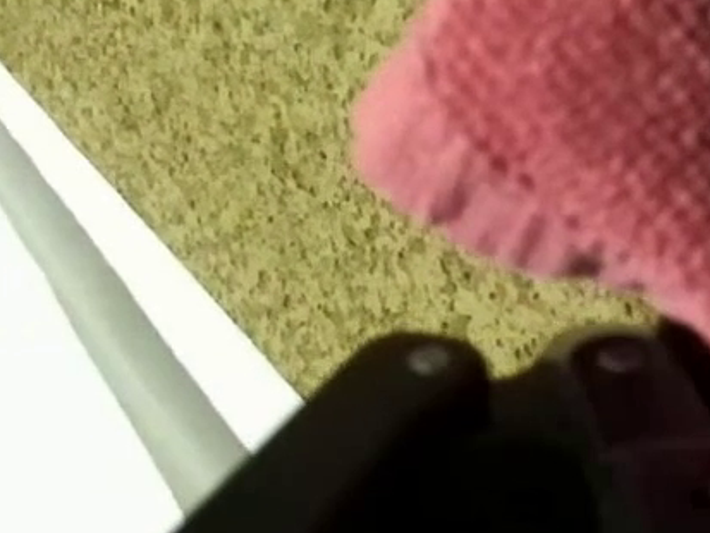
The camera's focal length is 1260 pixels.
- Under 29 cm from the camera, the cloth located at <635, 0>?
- Yep
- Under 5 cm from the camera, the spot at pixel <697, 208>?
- Nope
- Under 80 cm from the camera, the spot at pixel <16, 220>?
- Yep
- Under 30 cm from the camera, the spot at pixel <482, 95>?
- Yep
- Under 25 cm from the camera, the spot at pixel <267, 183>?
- Nope
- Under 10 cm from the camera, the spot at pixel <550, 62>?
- Nope
